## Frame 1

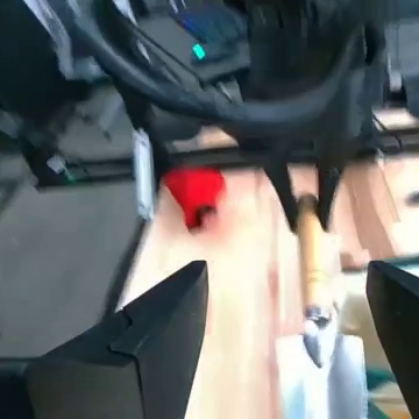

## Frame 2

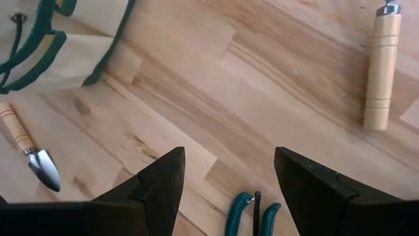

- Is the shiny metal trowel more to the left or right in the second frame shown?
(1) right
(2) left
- 2
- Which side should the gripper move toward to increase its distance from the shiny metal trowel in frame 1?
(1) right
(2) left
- 2
